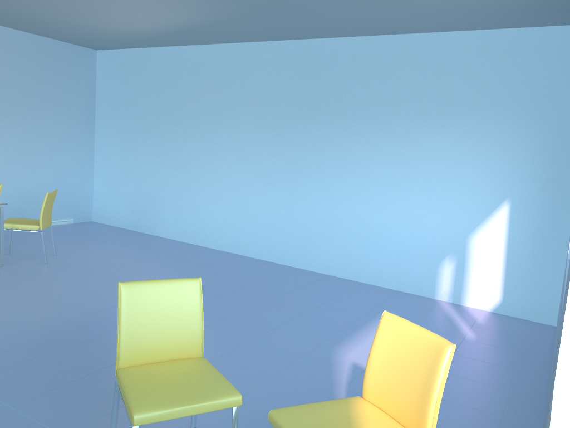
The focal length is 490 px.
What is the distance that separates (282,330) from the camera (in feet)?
11.5

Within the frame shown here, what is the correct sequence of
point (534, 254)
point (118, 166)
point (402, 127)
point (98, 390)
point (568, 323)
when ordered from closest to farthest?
1. point (568, 323)
2. point (98, 390)
3. point (534, 254)
4. point (402, 127)
5. point (118, 166)

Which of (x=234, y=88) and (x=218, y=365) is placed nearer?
(x=218, y=365)

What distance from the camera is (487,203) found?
4.41 meters

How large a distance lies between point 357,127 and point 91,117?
13.8 ft

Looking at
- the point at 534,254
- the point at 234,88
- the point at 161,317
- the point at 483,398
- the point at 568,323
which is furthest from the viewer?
the point at 234,88

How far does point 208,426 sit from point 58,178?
5.60 meters

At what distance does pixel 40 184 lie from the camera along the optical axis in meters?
6.65

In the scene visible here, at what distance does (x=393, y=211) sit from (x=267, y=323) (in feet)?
6.15

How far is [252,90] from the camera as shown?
5.74 meters

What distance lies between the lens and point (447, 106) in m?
4.63

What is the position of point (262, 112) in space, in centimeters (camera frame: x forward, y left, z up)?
(565, 26, 116)

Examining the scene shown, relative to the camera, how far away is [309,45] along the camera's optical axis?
5.41 m

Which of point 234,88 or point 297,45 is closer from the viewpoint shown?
point 297,45

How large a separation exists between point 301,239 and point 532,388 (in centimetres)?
291

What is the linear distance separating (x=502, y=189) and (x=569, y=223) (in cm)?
59

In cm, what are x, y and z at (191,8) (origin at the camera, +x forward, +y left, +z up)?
(454, 86, 189)

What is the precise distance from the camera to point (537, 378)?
9.99 ft

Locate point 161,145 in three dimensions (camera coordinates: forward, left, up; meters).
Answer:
(6.53, 1.64, 0.91)

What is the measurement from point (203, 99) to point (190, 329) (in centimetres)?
449

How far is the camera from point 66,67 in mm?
6758

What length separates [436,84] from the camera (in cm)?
470

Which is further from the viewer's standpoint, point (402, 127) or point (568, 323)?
point (402, 127)
